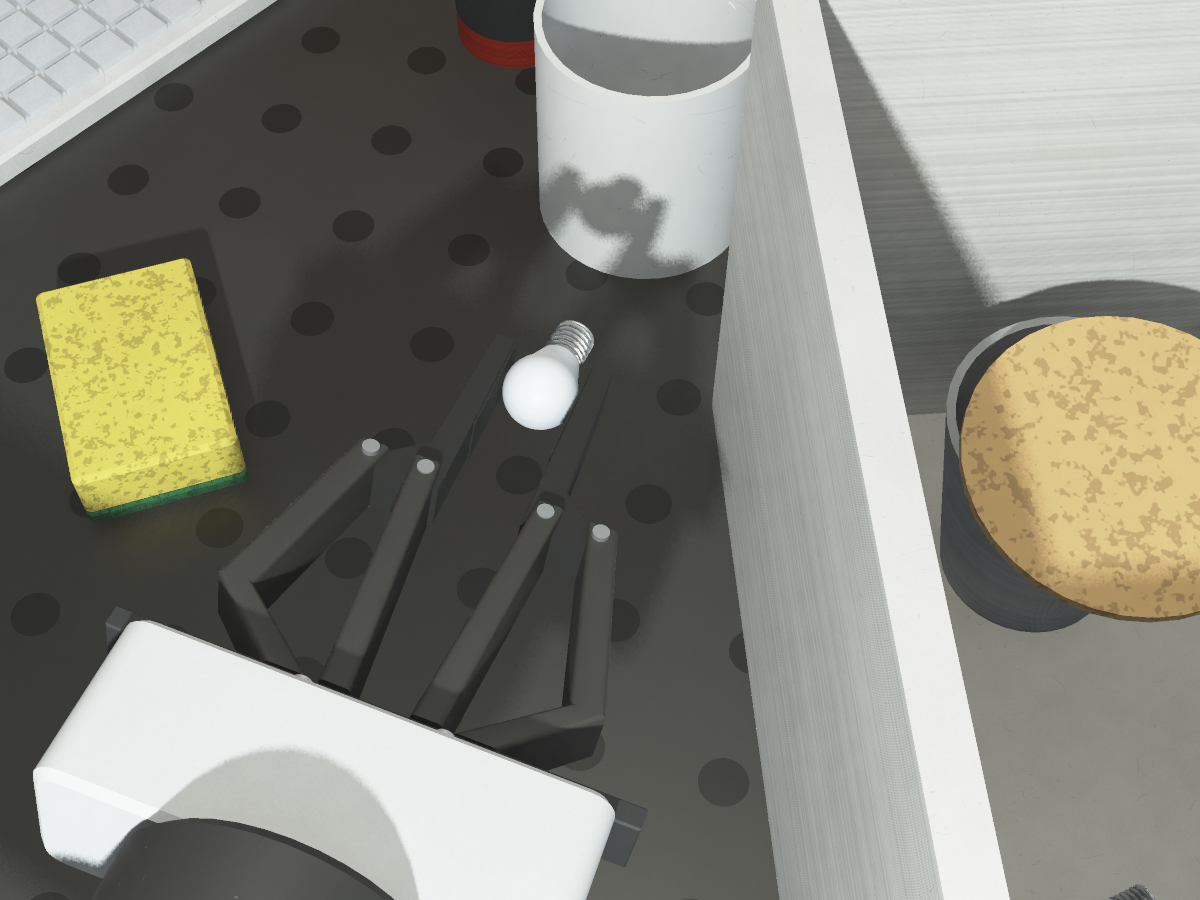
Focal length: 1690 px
### Which one is closer to the lens, the mug located at (637, 151) or the bulb located at (548, 378), in this image?
the bulb

### Which one is closer to the lens, the spot at pixel (110, 156) or the spot at pixel (1106, 392), in this image?
the spot at pixel (1106, 392)

### Which one is closer to the lens, the spot at pixel (1003, 205) or the spot at pixel (610, 252), in this image?
the spot at pixel (1003, 205)

### Which one is closer to the lens, the spot at pixel (786, 206) or the spot at pixel (579, 107), in this image?
the spot at pixel (786, 206)

### What is the direct line distance between the sponge located at (139, 390) and the mug located at (637, 151)? [centimeters]
~20.1 cm

### I'd like to know the distance between the spot at pixel (786, 206) and the bulb located at (548, 378). [centimeters]
The distance is about 7.8 cm.

### From the camera, how far is the sponge located at (139, 390)? [centimeters]
About 61.5 cm from the camera.

